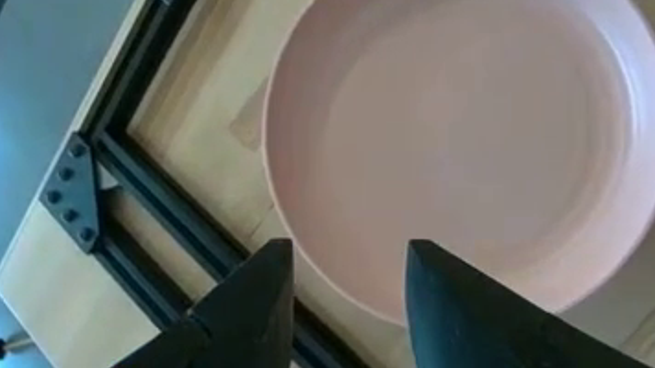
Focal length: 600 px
Give me the range from the camera to the pink plate @ (473, 124). Report lengths in centimetres.

I'd say 30.8 cm.

Would you say pixel (127, 333) or pixel (317, 175) is farther from the camera?

It would be pixel (127, 333).

What is the distance between the camera and pixel (541, 173)? Report lengths in centimetres.

About 29.5 cm.

pixel (6, 26) or pixel (103, 115) nearer to camera

That's pixel (103, 115).

Find the distance between pixel (195, 199) and the camera. Report lengths in centimetres.

Pixel (195, 199) sits about 38.7 cm away.

how about pixel (151, 293), is it farther than 90 cm from the camera

No.

